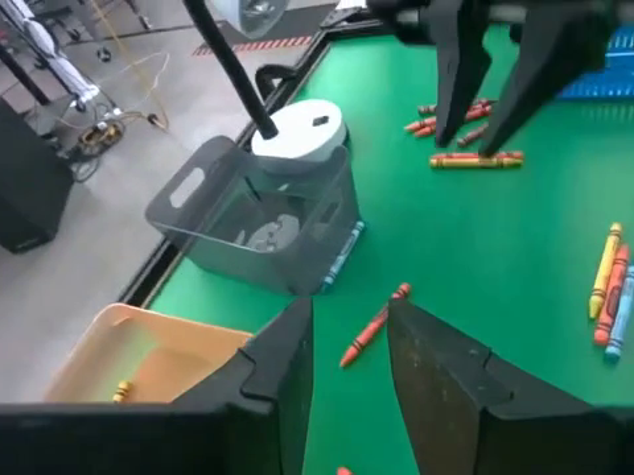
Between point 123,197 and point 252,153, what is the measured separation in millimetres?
2031

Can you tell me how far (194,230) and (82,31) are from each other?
15.251 ft

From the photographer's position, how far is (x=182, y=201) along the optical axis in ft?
1.592

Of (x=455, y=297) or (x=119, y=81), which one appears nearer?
(x=455, y=297)

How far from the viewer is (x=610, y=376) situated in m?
0.288

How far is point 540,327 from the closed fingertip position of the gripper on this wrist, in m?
0.273

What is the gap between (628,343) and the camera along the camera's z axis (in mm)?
298

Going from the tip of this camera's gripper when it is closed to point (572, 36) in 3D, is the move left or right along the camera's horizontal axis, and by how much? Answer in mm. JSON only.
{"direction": "right", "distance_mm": 118}

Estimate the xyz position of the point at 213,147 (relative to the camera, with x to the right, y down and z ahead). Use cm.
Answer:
(-12.2, -10.6, 50.1)

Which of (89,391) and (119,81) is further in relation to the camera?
(119,81)

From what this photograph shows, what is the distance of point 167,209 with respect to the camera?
0.470 m

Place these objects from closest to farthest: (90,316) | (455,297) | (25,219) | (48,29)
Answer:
(455,297), (90,316), (25,219), (48,29)

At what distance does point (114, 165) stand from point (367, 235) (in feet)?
8.418

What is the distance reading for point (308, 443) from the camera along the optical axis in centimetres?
32.3

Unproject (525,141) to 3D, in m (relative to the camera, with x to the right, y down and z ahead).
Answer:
(0.220, -0.101, 0.454)

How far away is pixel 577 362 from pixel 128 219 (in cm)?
220.9

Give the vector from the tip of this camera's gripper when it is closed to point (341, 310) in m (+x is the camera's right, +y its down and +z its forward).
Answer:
(0.013, 0.047, 0.282)

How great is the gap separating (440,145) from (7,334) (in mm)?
2242

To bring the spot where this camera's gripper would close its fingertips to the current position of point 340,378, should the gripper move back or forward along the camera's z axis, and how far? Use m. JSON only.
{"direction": "forward", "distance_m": 0.240}

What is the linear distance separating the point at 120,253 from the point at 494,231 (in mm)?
1945

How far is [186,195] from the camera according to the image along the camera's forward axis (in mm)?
489

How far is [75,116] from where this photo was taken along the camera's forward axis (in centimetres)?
318.7

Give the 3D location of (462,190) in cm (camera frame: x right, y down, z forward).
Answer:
(14.9, -4.8, 43.9)

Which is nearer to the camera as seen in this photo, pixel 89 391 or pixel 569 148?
pixel 89 391

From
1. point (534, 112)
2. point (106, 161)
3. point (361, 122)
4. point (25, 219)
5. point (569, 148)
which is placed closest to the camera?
point (534, 112)

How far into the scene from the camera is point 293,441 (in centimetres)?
7.1

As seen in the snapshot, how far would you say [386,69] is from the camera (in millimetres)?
637
